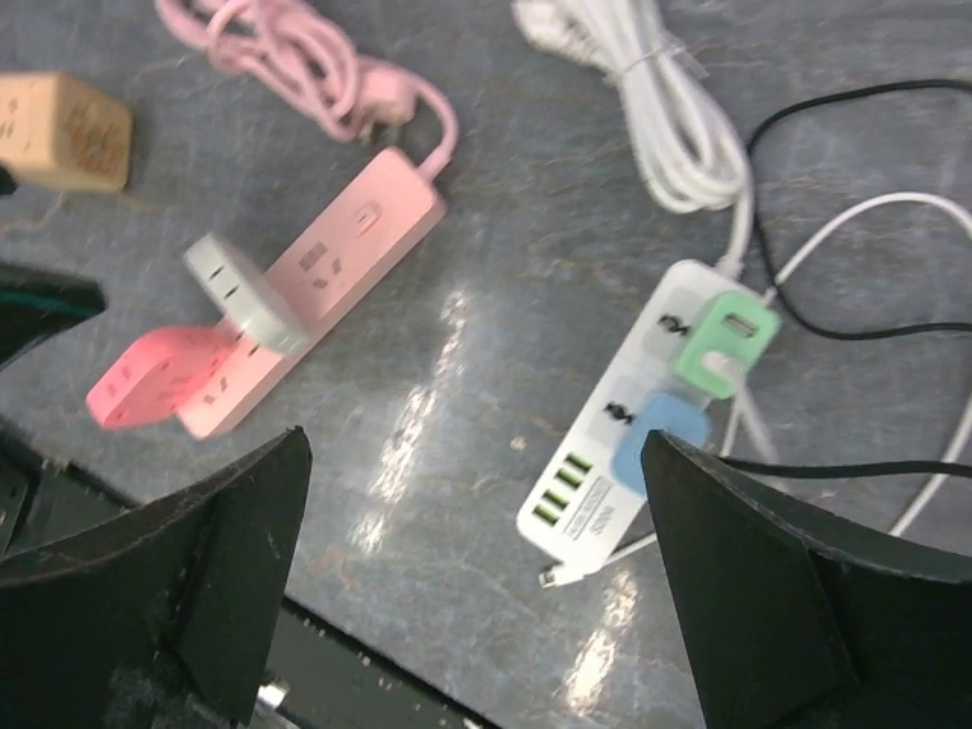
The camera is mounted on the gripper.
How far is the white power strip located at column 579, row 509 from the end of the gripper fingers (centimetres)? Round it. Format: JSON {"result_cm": 16}
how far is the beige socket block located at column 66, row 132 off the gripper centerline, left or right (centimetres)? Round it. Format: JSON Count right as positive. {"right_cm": -24}
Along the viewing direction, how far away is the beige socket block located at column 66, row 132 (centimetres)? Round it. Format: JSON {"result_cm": 35}
